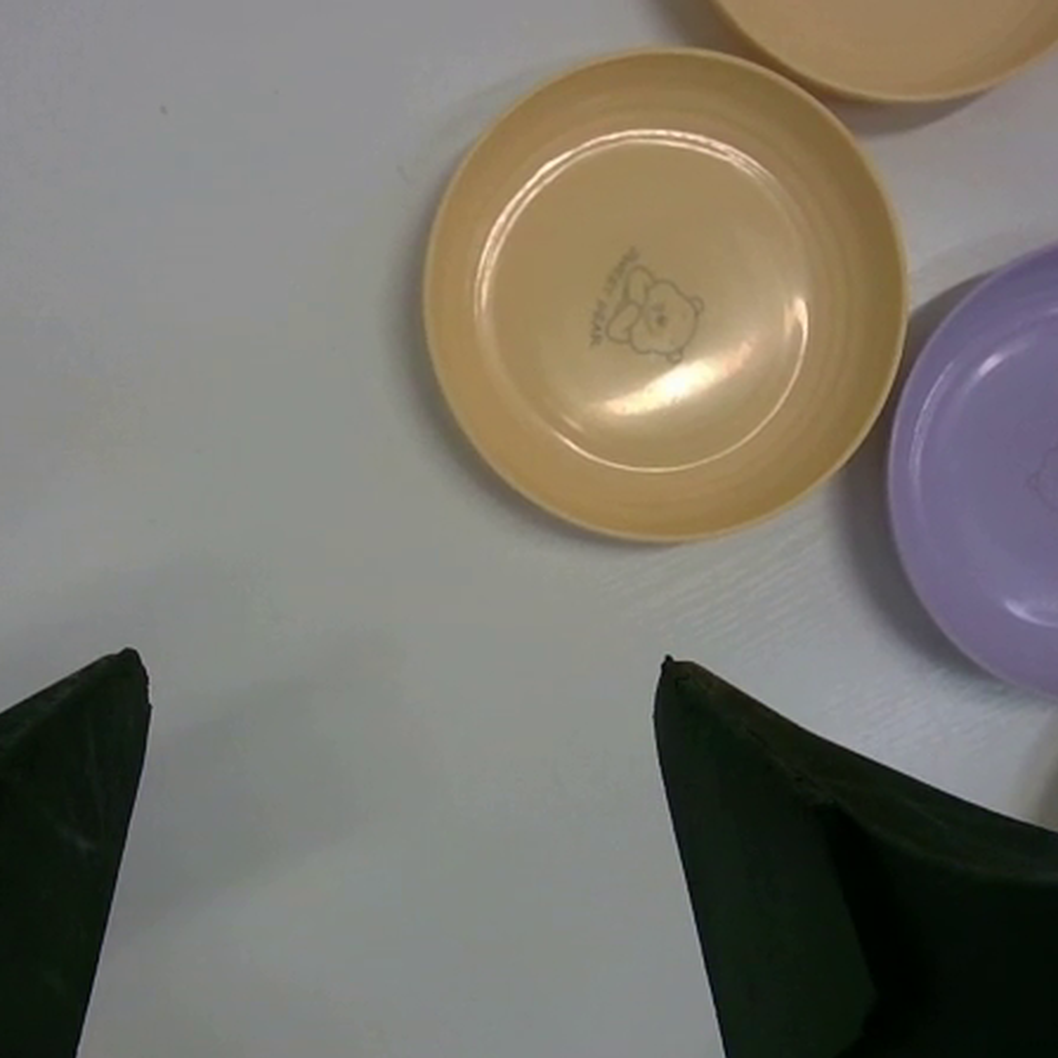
Left or right: which way does the lilac plate located at x=1045, y=419 travel to reach the round yellow-orange plastic plate located at x=667, y=265 in this shot?
Left
Does the round yellow-orange plastic plate located at x=667, y=265 have a width below 300 mm? Answer yes or no.
Yes
